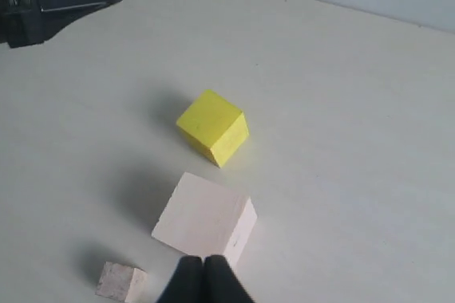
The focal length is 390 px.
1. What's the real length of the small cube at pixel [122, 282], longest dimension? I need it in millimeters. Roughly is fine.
Best guess, 54 millimetres.
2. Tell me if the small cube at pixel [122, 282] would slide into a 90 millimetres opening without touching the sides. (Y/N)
Y
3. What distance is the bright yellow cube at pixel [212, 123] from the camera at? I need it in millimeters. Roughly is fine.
That's 472 millimetres.
